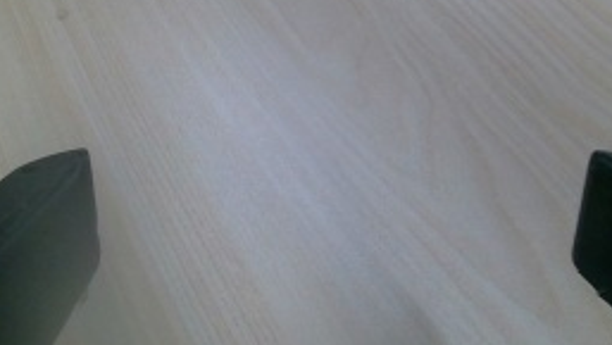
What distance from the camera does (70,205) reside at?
7.9 centimetres

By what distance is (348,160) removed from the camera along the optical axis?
187 mm

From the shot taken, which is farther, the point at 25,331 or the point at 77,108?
the point at 77,108

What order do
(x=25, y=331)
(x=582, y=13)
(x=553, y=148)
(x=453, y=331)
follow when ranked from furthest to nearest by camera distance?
(x=582, y=13)
(x=553, y=148)
(x=453, y=331)
(x=25, y=331)

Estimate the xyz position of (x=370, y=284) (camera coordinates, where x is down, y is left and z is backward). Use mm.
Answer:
(36, -20, -169)

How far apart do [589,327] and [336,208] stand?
8.5 cm

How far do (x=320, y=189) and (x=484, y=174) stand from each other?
0.189ft

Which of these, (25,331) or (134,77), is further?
(134,77)

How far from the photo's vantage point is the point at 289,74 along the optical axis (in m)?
0.20

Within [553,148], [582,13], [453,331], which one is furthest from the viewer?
[582,13]

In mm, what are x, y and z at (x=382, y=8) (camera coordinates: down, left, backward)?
(-69, -32, -214)

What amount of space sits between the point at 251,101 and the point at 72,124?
69 mm

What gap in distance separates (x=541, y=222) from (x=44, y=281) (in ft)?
0.51

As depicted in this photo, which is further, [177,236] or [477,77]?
[477,77]

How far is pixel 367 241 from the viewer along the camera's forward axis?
0.573ft

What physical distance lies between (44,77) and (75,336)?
0.10 metres

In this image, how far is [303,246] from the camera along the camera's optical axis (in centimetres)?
17.4

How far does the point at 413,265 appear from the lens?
0.562 ft

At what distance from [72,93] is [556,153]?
0.18 metres

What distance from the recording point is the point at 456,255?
172 millimetres

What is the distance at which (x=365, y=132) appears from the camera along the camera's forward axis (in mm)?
191

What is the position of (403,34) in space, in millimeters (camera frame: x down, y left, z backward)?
(-56, -40, -209)

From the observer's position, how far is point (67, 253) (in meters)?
0.08
